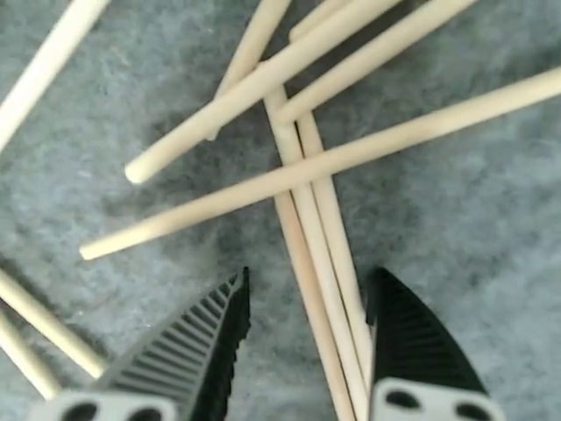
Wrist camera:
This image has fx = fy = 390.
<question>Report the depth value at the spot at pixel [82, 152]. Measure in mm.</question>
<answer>Seen from the camera, the spot at pixel [82, 152] lies at a depth of 102mm.</answer>
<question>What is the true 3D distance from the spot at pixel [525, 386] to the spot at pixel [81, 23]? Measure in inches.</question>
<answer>The Euclidean distance from the spot at pixel [525, 386] to the spot at pixel [81, 23] measures 6.7in.</answer>
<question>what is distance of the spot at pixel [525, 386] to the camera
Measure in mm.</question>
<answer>From where the picture was taken, the spot at pixel [525, 386] is about 136mm away.</answer>
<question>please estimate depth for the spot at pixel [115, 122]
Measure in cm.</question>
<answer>From the viewpoint of this photo, the spot at pixel [115, 122] is 9.8cm away.</answer>
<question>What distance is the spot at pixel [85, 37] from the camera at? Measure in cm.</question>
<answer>The spot at pixel [85, 37] has a depth from the camera of 9.1cm.</answer>
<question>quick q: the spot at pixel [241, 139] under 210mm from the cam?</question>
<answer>Yes.</answer>
